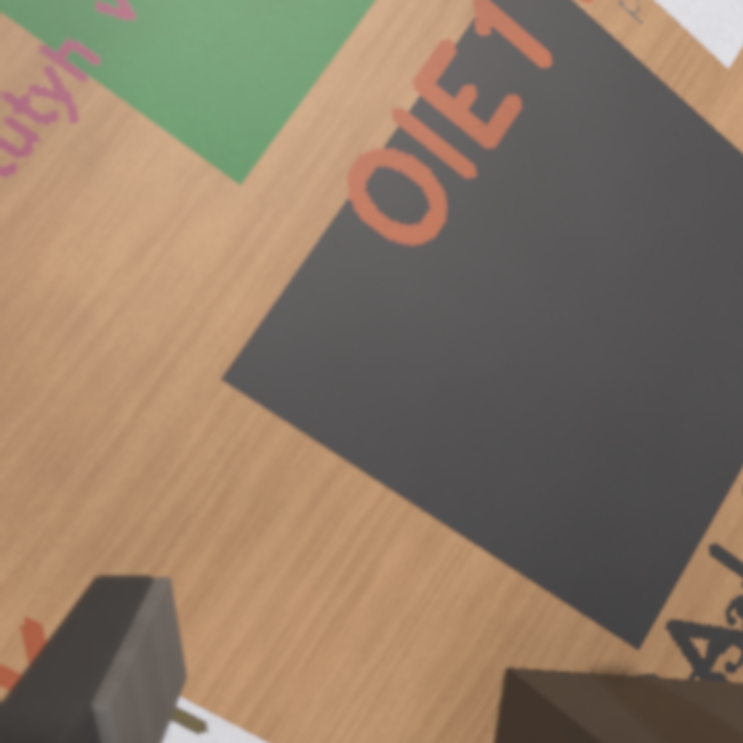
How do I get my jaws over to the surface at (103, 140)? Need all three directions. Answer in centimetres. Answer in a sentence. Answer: It's 5.2 centimetres to the left, 5.1 centimetres up and 4.4 centimetres forward.
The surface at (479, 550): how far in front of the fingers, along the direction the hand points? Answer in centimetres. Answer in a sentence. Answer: That'd be 3.5 centimetres.
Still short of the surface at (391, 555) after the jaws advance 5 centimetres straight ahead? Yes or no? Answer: No
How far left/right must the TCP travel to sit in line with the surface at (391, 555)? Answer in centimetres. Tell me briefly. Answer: Estimate: 1.3 centimetres to the left.
